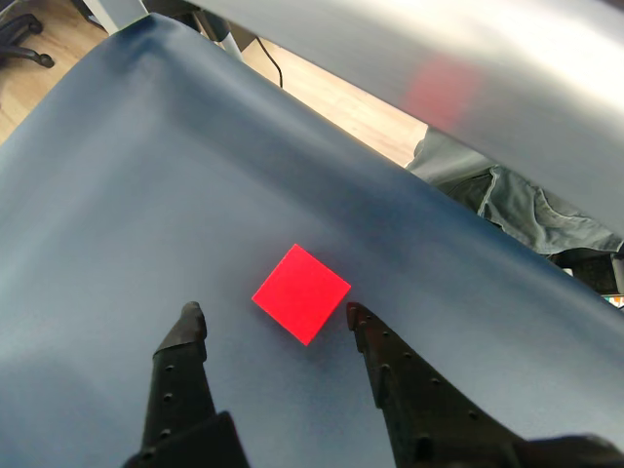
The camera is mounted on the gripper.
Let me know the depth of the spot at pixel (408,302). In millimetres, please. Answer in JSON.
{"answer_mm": 151}

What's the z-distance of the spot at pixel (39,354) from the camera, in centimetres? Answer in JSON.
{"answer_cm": 16.3}

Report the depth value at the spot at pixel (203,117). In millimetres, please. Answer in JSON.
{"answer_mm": 181}

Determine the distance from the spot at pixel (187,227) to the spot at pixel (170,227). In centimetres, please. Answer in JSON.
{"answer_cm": 1.3}

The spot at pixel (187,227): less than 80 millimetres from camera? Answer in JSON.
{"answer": false}

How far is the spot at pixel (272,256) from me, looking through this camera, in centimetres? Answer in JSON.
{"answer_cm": 16.2}

